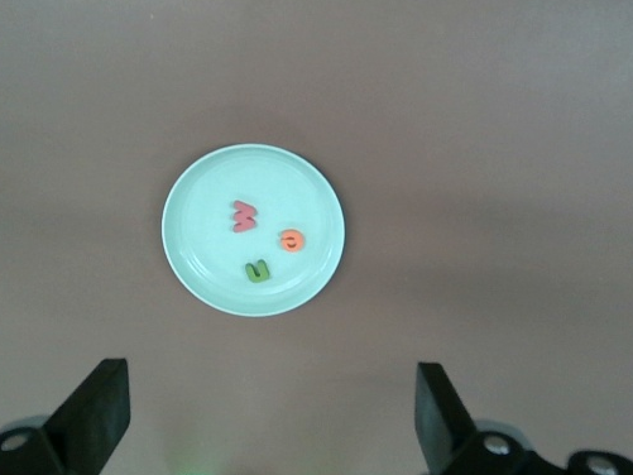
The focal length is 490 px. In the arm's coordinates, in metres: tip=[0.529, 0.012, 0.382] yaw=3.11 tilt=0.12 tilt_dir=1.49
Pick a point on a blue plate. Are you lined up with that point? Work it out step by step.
Blue plate: at (253, 225)
Where the gripper would land: (296, 168)
Error right in the image ≈ -0.051 m
Error up in the image ≈ -0.066 m
Image right, in the arm's axes = (cos(yaw), sin(yaw)) = (cos(3.11), sin(3.11)) = (-1.000, 0.032)
Image up, in the arm's axes = (-sin(yaw), cos(yaw)) = (-0.032, -1.000)
Move = error right × image right + error up × image up = -0.051 × (-1.000, 0.032) + (-0.066) × (-0.032, -1.000) = (0.053, 0.064) m
New position = tip + move = (0.529, 0.012) + (0.053, 0.064) = (0.582, 0.076) m
Length of the move = √(0.053² + 0.064²) = 0.083 m
Lined up (within 0.02 m)? 0.083 ≥ 0.02, so no
